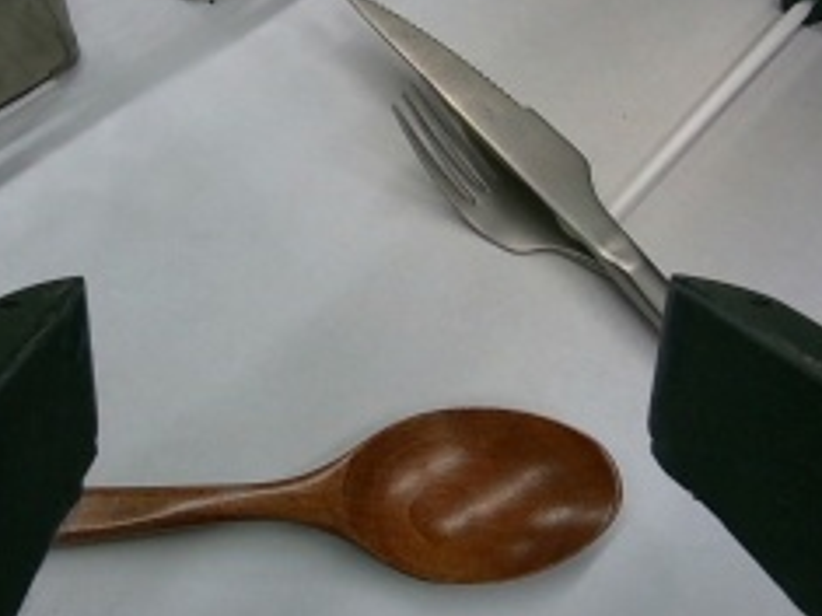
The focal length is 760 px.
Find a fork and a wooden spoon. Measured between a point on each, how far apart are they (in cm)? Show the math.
Fork: at (498, 204), depth ≈ 23.1 cm
Wooden spoon: at (477, 491), depth ≈ 18.4 cm
Gap in the image plane ≈ 7.5 cm
Depth gap = 23.1 - 18.4 = 4.7 cm
Straight-line distance = √(gap in the image plane² + depth gap²) = √(7.5² + 4.7²) = 8.9 cm
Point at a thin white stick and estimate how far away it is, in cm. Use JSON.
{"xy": [774, 36], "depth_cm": 27.2}
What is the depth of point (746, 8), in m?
0.280
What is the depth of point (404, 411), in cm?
20.4
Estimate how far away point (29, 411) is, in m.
0.080
